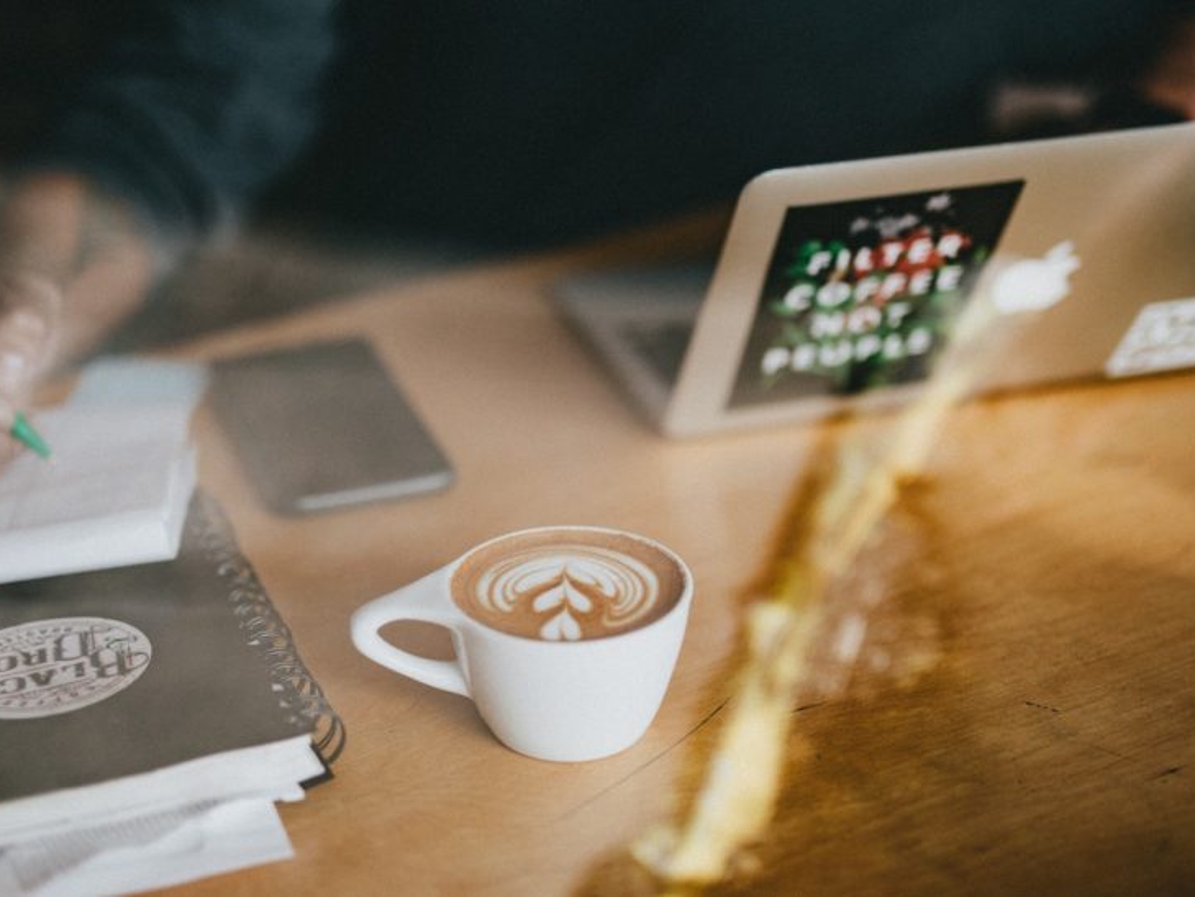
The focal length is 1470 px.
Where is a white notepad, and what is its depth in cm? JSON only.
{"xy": [45, 499], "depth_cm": 55.0}
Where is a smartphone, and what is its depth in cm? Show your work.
Location: (325, 428)
Opposite edges: (210, 386), (453, 476)
Size in pixels = sqrt((453 - 210)**2 + (476 - 386)**2) = 259 px
Physical size ~ 11.0 cm
Depth = focal length * physical size / size in pixels = 1470 * 11.0 / 259 = 62.4 cm
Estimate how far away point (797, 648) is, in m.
0.518
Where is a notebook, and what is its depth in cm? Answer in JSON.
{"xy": [1005, 246], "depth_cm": 59.9}
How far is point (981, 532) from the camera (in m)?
0.585
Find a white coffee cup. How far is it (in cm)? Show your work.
Location: (548, 633)
Opposite edges: (349, 630), (679, 637)
Size in pixels = sqrt((679 - 349)**2 + (637 - 630)**2) = 330 px
Physical size ~ 10.2 cm
Depth = focal length * physical size / size in pixels = 1470 * 10.2 / 330 = 45.4 cm
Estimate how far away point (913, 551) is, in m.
0.570
